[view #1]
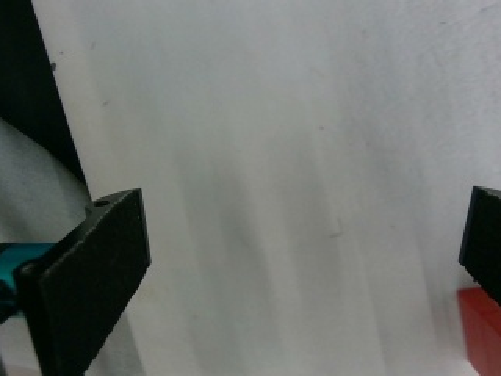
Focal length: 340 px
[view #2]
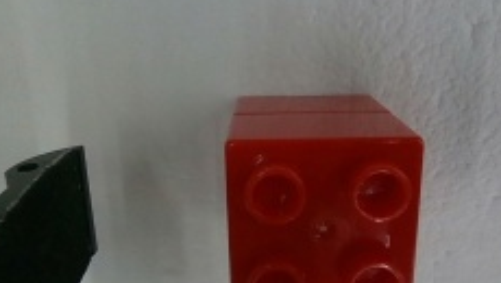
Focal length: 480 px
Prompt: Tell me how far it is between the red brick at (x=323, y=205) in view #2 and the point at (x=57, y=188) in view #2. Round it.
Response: Approx. 0.05m

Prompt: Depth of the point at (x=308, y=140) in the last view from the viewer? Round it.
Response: Approx. 0.07m

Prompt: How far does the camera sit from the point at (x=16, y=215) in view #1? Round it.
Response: Approx. 0.25m

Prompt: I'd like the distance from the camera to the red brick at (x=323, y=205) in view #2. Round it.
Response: Approx. 0.08m

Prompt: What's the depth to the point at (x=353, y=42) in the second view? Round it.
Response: Approx. 0.11m

